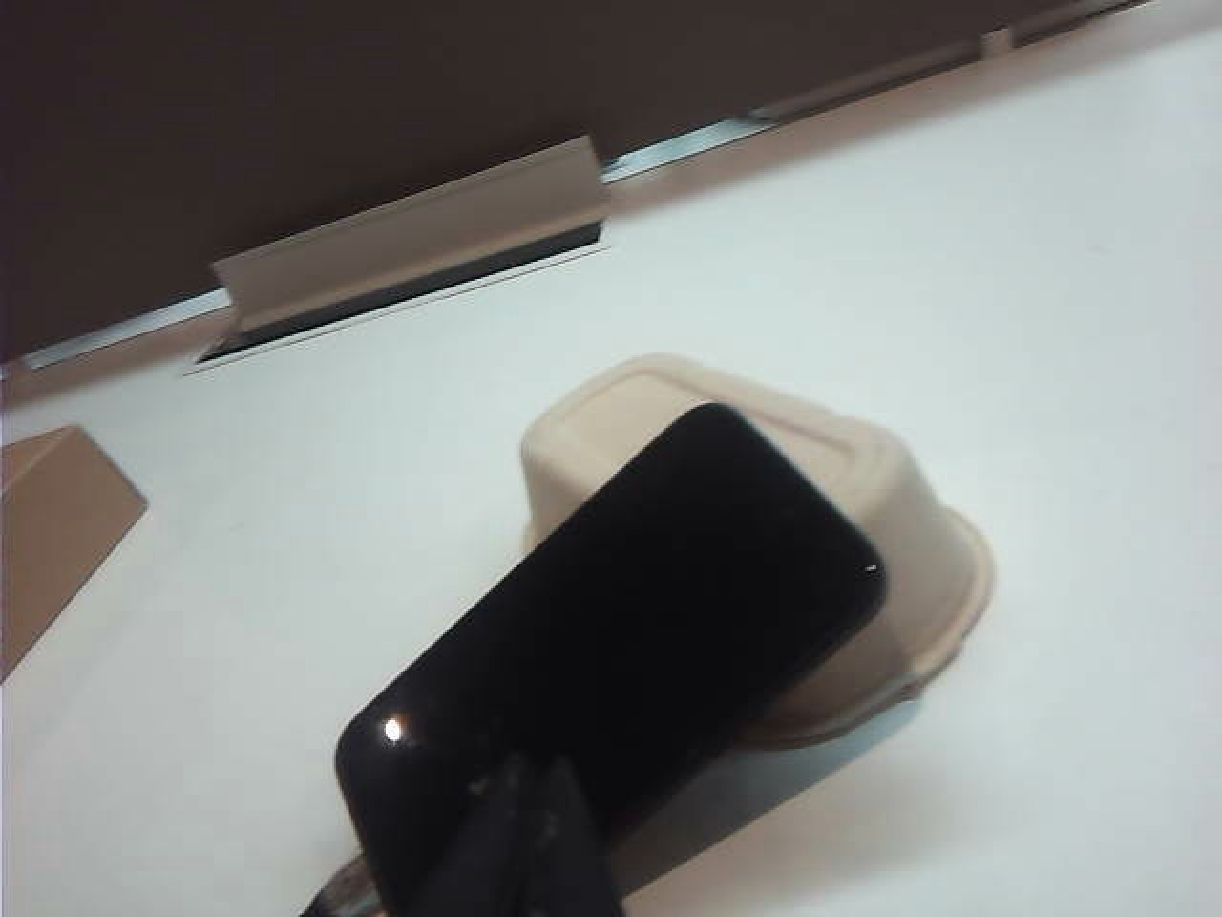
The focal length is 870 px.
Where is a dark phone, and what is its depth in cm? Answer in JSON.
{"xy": [707, 577], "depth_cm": 23.2}
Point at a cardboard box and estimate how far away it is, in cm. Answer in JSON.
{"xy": [69, 505], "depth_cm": 49.2}
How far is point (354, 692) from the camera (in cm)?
33.7
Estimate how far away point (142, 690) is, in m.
0.386
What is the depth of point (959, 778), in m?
0.227
